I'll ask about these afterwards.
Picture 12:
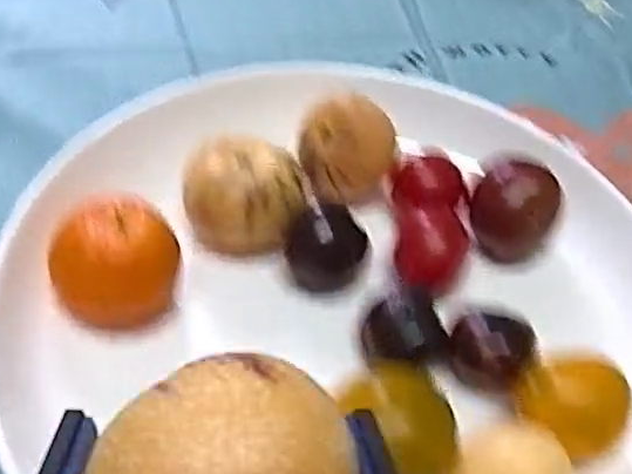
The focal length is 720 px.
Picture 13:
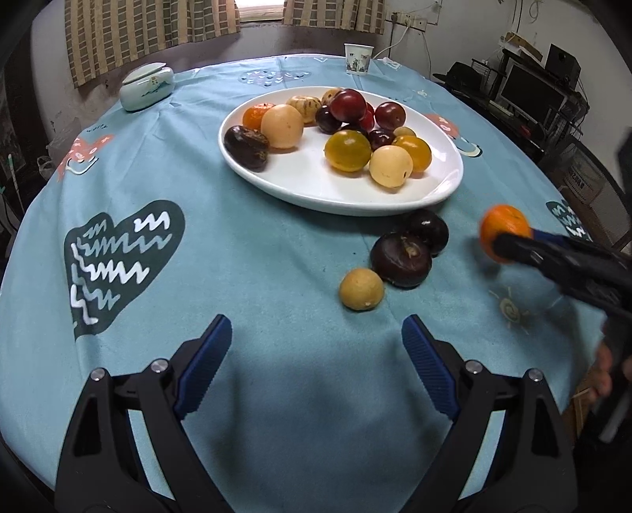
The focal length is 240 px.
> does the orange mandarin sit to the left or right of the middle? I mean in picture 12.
Left.
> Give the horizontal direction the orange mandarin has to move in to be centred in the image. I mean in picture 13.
Left.
